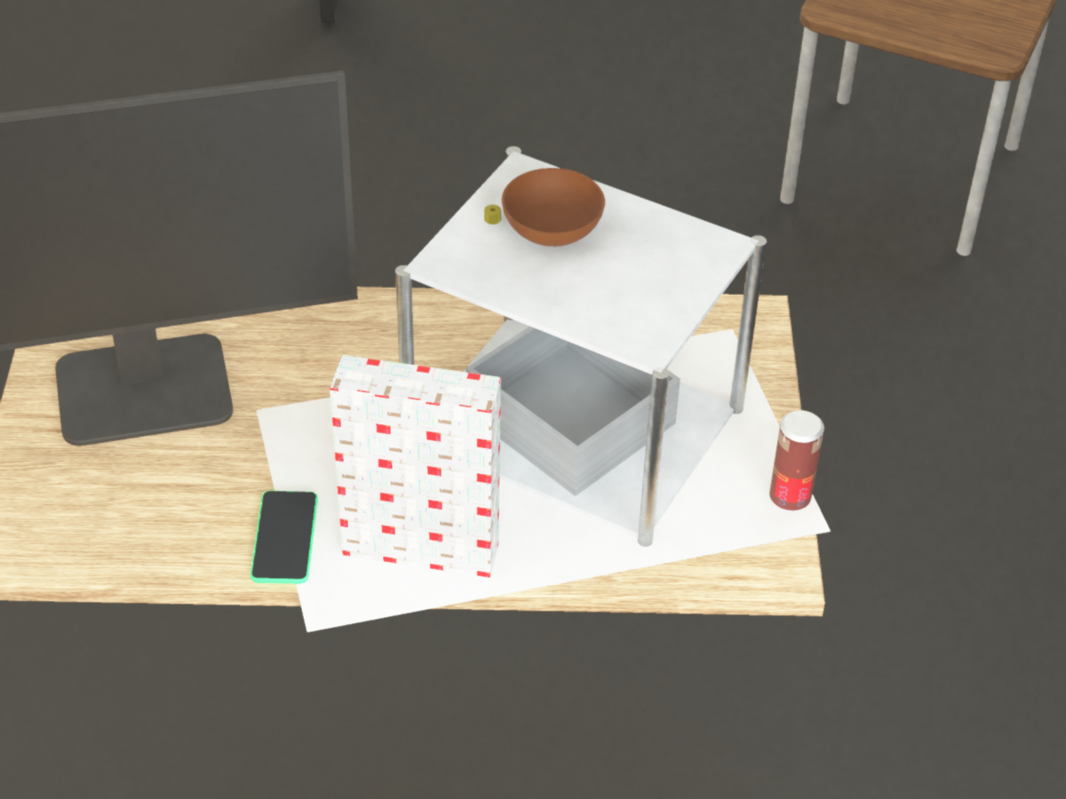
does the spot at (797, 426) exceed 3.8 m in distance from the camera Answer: no
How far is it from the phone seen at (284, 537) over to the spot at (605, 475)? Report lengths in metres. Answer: It comes to 0.4 m.
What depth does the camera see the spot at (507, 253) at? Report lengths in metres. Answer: 2.4 m or so.
